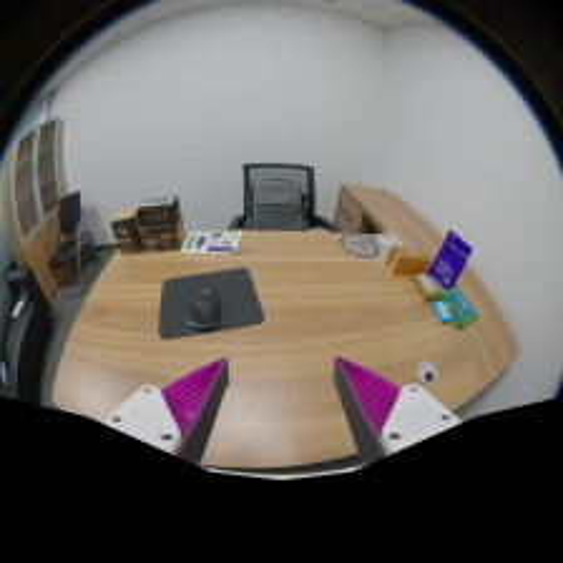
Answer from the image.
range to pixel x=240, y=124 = 136.8 centimeters
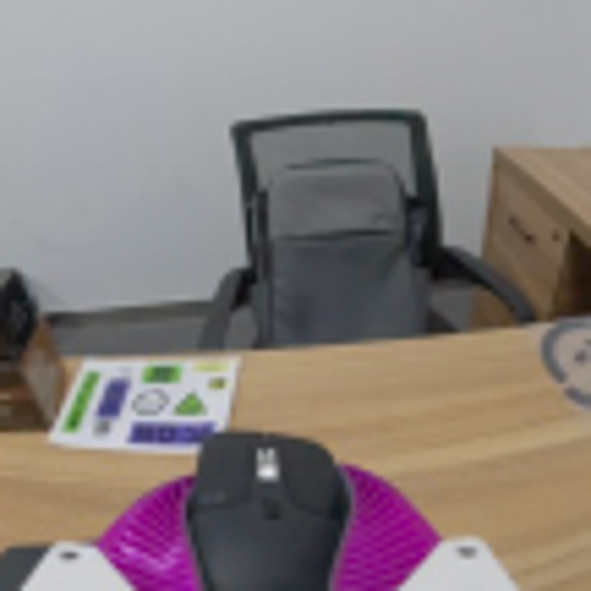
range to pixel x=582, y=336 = 54.4 centimeters
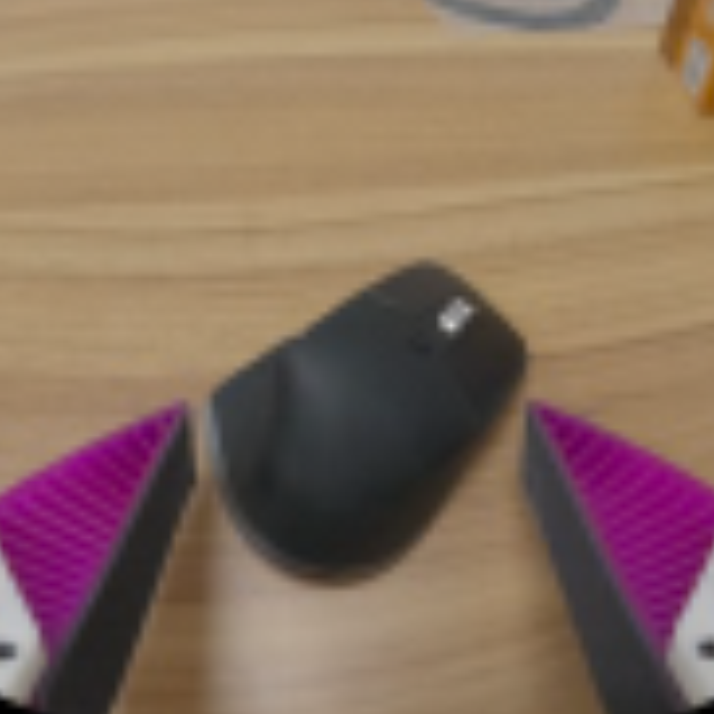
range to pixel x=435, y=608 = 20.7 centimeters
